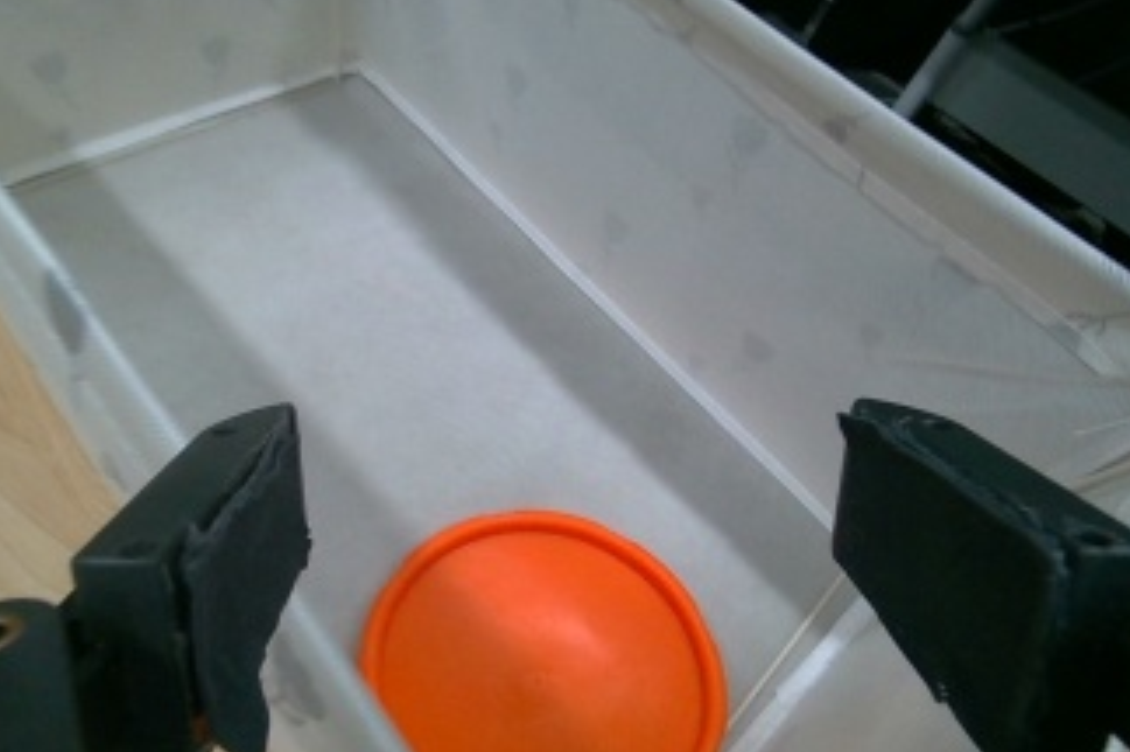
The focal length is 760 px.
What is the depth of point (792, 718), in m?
0.332
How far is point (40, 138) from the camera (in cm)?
40.9
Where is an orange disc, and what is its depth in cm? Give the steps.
Location: (544, 666)
Opposite edges: (362, 661), (718, 661)
Span in pixels = 718 - 362 = 356 px
Physical span ~ 15.2 cm
Depth = focal length * physical span / span in pixels = 760 * 15.2 / 356 = 32.4 cm
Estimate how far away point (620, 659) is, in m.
0.330
